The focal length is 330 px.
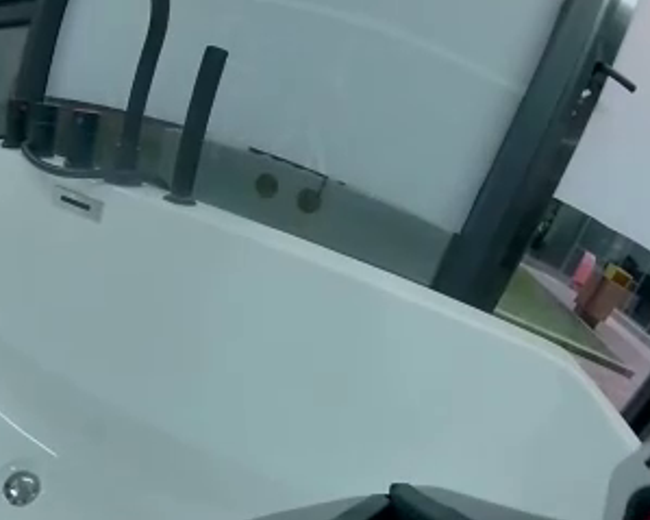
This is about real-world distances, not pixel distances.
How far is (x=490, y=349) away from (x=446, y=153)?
0.586 metres

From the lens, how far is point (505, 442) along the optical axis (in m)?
0.323

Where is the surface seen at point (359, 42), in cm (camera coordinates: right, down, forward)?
(6.6, -53.4, 76.4)

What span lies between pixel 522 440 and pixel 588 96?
82.6cm

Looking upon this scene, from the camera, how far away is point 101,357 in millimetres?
413

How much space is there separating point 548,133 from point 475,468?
73.5cm

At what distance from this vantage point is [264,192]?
0.919m

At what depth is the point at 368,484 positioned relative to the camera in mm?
359

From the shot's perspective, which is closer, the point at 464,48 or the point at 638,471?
the point at 638,471

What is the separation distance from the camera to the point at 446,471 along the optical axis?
341mm

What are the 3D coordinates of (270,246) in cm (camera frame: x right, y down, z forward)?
(-5.9, -1.5, 36.8)

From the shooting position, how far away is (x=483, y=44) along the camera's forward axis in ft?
2.275

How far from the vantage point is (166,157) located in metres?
0.947

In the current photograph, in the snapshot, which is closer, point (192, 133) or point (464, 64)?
point (192, 133)

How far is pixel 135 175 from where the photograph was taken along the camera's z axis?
1.427 feet

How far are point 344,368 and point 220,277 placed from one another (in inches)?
6.93

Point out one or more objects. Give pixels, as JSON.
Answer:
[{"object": "black faucet", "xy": [159, 9]}]

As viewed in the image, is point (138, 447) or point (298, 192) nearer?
point (138, 447)
